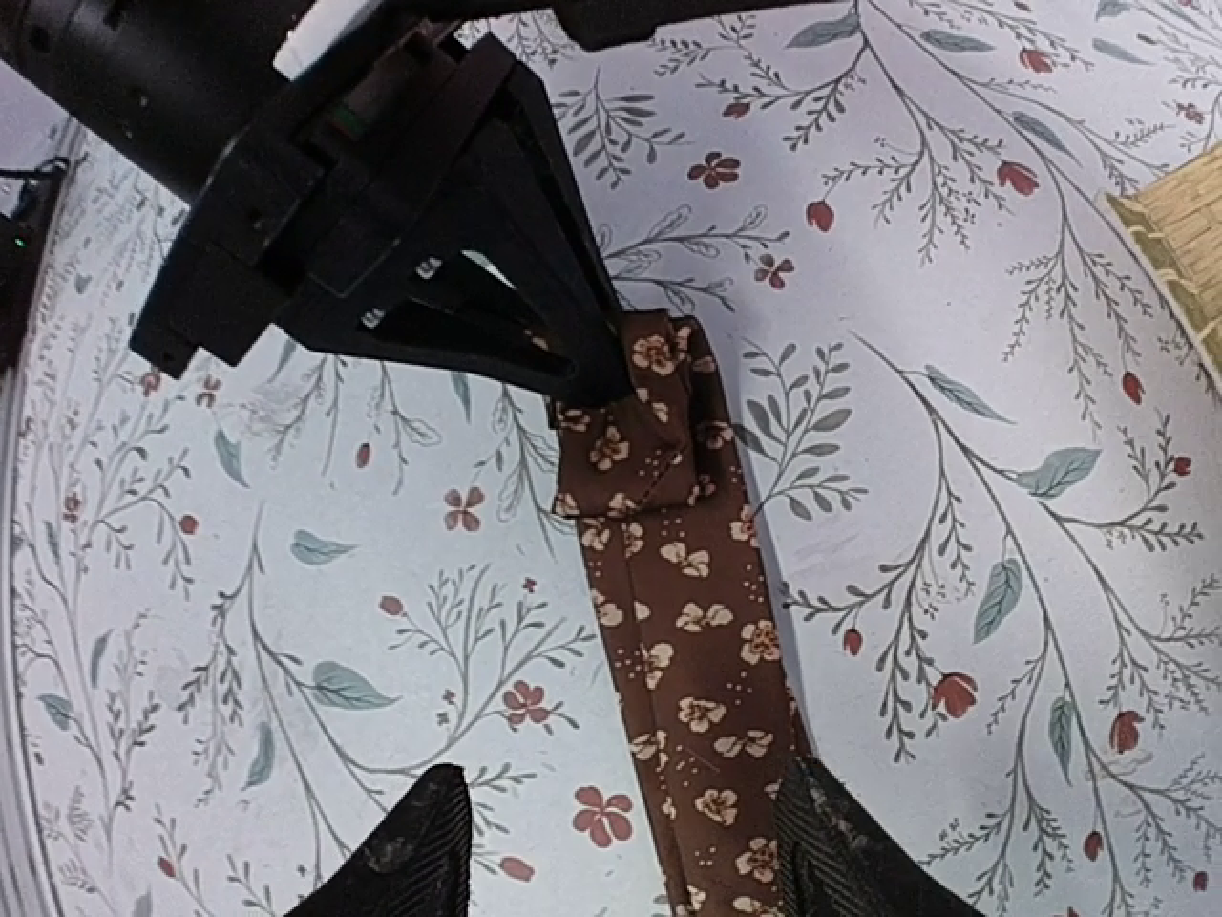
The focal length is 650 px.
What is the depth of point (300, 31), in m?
0.09
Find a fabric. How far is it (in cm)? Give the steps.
Pixel: (652, 469)
Endpoints: (604, 640), (768, 599)
Span in pixels = √((768 − 604)² + (640 − 599)²) = 169 px
True span ≈ 4.2 cm
Distance = focal length × true span / span in pixels = 650 × 4.2 / 169 = 16.2 cm
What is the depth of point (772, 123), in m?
0.20
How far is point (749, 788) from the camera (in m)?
0.14
